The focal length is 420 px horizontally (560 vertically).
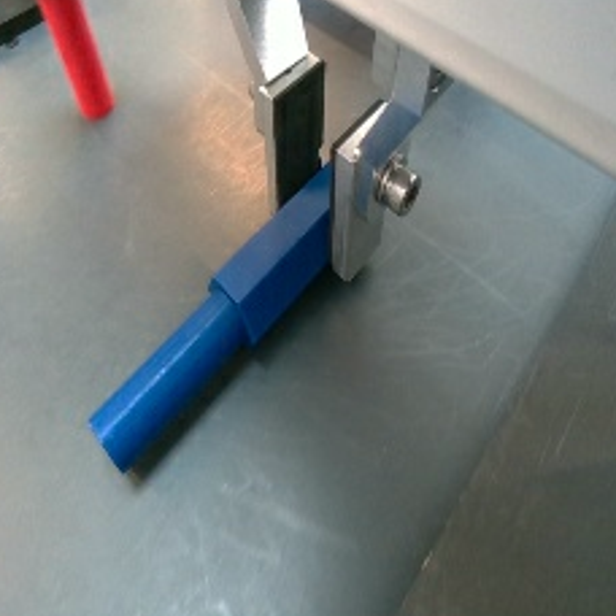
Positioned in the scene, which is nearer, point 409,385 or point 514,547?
point 514,547

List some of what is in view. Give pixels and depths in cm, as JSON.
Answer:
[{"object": "counter", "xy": [371, 479], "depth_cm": 12.0}]

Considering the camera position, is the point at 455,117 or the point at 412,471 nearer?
the point at 412,471

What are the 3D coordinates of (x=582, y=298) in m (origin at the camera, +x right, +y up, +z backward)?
(0.086, 0.002, -0.132)

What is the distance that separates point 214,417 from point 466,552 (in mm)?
74

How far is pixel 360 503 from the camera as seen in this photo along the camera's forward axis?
11.7cm

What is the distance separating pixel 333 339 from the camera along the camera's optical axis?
0.461ft

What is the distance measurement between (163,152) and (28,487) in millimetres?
111

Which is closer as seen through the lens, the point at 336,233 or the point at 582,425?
the point at 582,425

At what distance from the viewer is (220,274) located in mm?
134

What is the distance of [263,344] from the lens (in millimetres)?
139

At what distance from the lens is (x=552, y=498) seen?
0.093m

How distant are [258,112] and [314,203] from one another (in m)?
0.029

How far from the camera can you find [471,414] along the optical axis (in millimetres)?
129

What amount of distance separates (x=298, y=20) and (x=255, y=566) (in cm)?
12.1

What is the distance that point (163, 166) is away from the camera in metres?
0.178

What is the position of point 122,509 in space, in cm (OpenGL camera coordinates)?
(-5.2, -4.2, -11.7)

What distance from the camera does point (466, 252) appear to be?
0.157 meters
